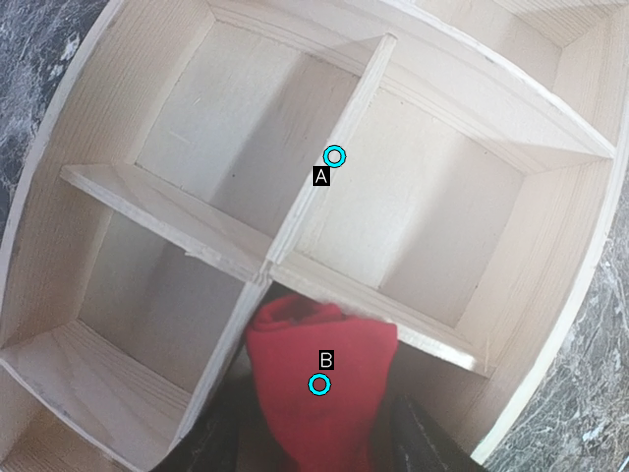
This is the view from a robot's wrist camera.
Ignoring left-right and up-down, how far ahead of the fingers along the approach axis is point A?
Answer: Roughly 2.4 centimetres
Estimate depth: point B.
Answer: Roughly 7.3 centimetres
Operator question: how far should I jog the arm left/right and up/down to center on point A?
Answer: Right 0.5 centimetres, then up 6.9 centimetres
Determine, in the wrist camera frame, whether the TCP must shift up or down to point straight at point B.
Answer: Up
